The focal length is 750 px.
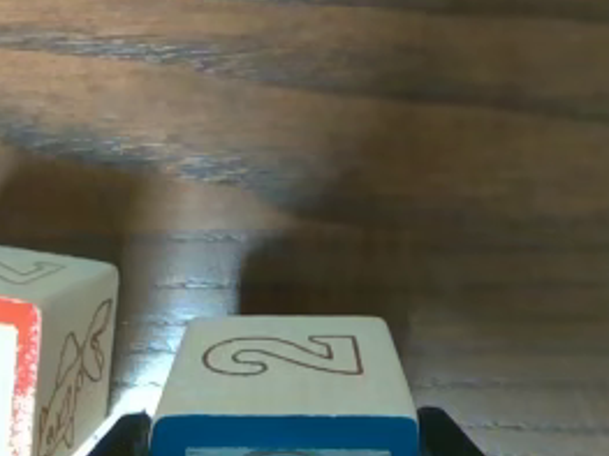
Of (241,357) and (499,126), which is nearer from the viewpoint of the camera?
(241,357)

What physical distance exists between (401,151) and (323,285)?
0.082ft

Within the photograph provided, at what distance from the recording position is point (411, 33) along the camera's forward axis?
117mm

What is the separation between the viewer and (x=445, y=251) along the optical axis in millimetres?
120

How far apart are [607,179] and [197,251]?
0.215 ft

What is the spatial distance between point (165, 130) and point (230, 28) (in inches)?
0.77

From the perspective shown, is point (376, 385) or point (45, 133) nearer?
point (376, 385)

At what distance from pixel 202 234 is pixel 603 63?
6.8cm

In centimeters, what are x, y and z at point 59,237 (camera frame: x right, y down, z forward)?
(-4.2, 0.2, 12.7)

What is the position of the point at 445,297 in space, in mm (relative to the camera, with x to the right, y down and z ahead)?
(22, 11, 121)

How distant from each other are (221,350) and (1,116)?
0.060 metres

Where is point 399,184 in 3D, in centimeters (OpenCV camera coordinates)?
(1.5, -0.7, 12.0)

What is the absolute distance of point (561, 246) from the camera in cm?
11.8

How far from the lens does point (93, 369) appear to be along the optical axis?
120 mm

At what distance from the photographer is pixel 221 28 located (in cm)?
12.0

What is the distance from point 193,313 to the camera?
126 mm

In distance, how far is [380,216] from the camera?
12.1 cm

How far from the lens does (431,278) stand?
0.397 ft

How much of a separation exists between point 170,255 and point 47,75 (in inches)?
1.45

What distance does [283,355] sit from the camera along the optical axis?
9.8 centimetres

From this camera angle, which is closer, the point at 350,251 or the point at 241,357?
the point at 241,357
